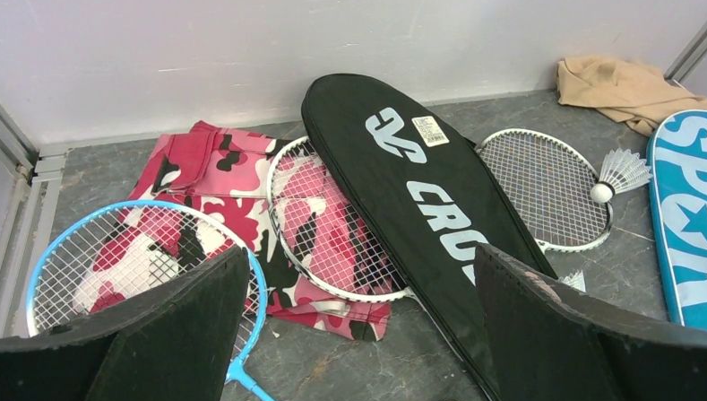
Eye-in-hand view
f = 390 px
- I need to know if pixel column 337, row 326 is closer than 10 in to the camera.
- nope
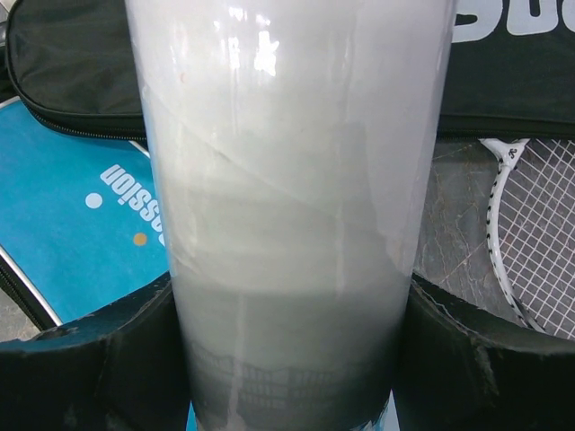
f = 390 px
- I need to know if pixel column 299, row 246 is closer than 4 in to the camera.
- yep
